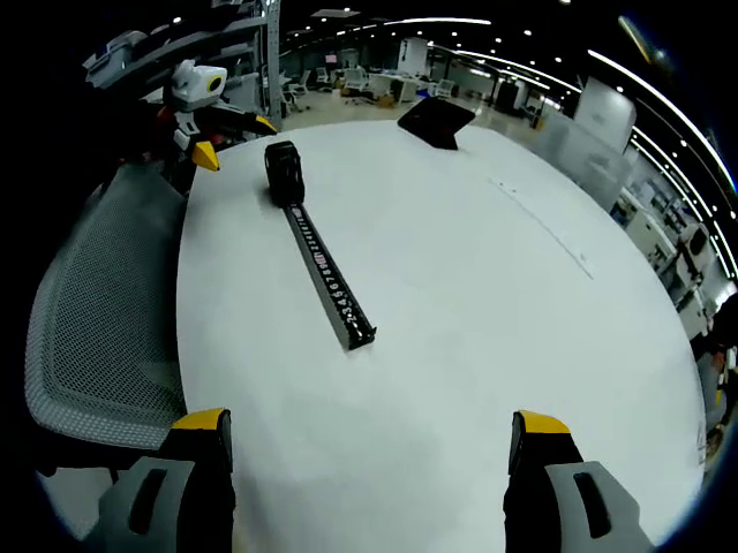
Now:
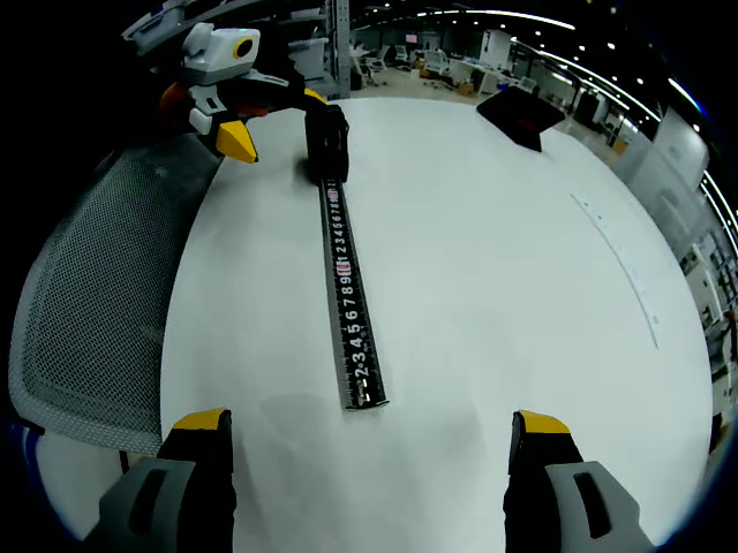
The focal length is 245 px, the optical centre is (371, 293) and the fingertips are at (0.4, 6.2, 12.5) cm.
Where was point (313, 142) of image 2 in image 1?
[273, 173]
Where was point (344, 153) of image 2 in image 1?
[301, 180]
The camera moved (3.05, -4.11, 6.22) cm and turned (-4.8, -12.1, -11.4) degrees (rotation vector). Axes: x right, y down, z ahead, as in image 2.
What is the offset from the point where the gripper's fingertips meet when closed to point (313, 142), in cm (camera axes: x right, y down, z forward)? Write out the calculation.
Same point in image 1: (273, 173)
Lens distortion: too large to triangulate
Depth by eye ≈ 22.2 cm
Right of the camera ≈ -6.3 cm
Down from the camera ≈ -16.3 cm
From the fingertips = (right, down, depth) - fingertips = (-6.3, -16.3, 22.2) - (0.4, 6.2, 12.5) = (-6.7, -22.5, 9.7) cm
Between the fingers? no
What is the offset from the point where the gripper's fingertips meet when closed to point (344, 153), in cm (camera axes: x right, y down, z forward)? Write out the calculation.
Same point in image 1: (301, 180)
Lens distortion: too large to triangulate
Depth by eye ≈ 22.9 cm
Right of the camera ≈ -2.9 cm
Down from the camera ≈ -14.9 cm
From the fingertips = (right, down, depth) - fingertips = (-2.9, -14.9, 22.9) - (0.4, 6.2, 12.5) = (-3.3, -21.1, 10.4) cm
Between the fingers? no
